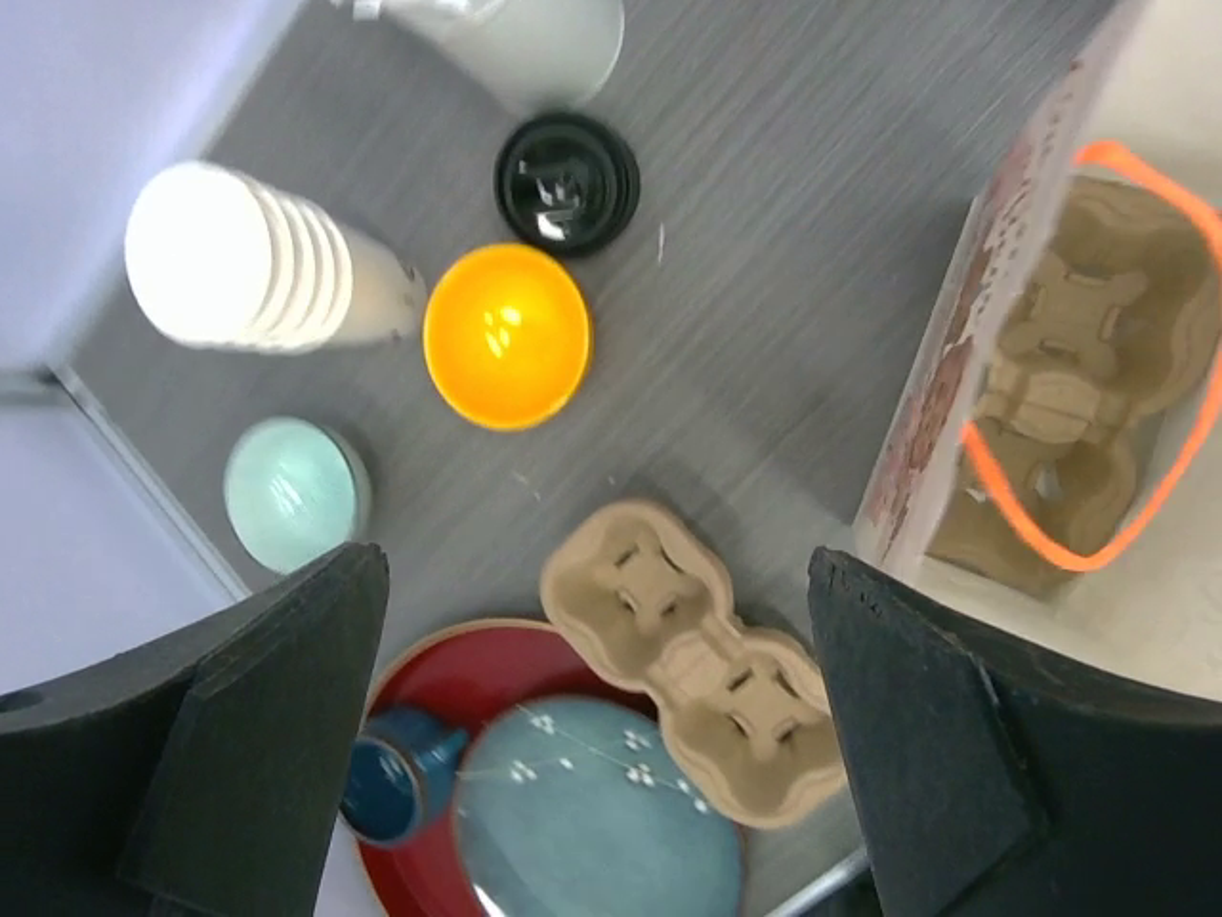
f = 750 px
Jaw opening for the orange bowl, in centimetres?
The orange bowl has a width of 11.2 cm.
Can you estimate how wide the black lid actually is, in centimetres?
Edge to edge, the black lid spans 8.9 cm.
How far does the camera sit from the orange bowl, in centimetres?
The camera sees the orange bowl at a depth of 49.4 cm.
